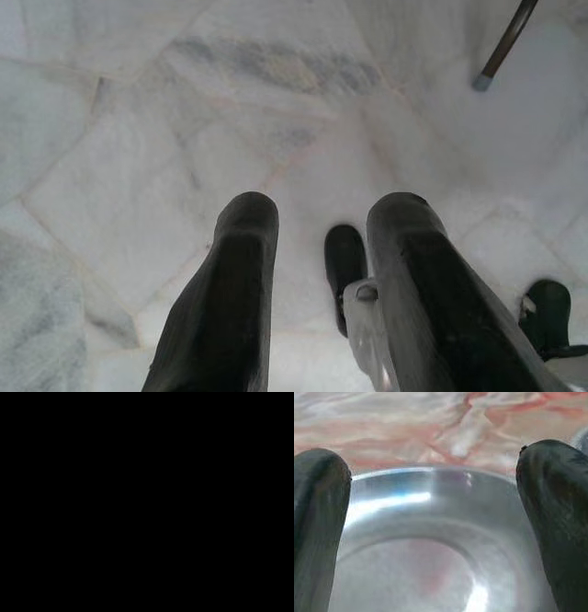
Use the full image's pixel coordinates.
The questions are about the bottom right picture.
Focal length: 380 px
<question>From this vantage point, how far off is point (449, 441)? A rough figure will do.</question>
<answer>Around 38 centimetres</answer>
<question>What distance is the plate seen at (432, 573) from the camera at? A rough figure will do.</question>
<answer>Around 21 centimetres</answer>
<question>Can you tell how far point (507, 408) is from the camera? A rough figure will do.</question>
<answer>Around 44 centimetres</answer>
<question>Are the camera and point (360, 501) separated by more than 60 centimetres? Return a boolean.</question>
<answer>False</answer>
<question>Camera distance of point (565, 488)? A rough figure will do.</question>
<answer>Around 7 centimetres</answer>
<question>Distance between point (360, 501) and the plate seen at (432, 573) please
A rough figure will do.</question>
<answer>Around 8 centimetres</answer>
